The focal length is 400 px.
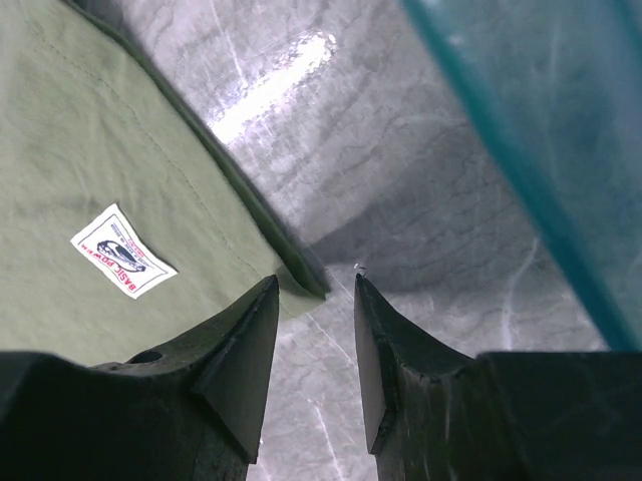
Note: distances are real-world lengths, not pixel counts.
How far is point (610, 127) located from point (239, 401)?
0.119 m

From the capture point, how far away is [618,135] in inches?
4.16

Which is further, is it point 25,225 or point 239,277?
point 25,225

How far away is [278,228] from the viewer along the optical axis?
0.499ft

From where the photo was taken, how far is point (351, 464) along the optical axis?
0.694ft

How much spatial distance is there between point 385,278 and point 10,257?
7.97 inches

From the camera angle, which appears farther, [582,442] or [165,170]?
[165,170]

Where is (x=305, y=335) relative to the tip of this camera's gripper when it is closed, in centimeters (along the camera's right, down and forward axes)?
(-0.5, 2.4, 2.6)

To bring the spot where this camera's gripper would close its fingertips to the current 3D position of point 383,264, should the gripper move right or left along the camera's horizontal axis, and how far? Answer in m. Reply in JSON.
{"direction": "right", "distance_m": 0.026}

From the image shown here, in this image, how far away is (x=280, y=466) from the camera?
0.764 feet

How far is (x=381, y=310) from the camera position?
10.7cm

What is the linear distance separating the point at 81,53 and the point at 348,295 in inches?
5.21

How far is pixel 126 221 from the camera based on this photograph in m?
0.173

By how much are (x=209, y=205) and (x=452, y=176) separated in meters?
0.092

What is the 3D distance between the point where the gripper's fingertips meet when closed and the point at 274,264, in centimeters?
2.1

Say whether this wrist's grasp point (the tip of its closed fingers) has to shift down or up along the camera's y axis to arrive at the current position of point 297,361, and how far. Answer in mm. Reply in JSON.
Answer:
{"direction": "down", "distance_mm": 39}

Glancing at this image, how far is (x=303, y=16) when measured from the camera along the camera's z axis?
0.114 metres

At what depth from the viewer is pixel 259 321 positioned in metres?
0.113

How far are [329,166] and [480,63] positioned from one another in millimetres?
55

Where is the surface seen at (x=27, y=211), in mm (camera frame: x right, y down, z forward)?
(-146, -13, 189)

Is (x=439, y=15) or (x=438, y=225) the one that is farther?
(x=438, y=225)

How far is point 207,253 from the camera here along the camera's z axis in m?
0.168

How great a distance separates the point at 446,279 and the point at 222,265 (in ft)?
0.303

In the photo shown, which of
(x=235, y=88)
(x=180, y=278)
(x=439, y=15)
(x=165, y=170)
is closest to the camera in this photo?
(x=439, y=15)

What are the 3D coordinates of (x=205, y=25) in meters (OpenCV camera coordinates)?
(-0.039, -0.067, 0.123)

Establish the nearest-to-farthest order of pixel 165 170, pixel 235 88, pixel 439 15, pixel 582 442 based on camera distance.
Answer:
pixel 582 442 → pixel 439 15 → pixel 235 88 → pixel 165 170

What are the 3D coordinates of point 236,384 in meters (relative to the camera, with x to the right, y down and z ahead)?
(-0.021, 0.032, 0.087)
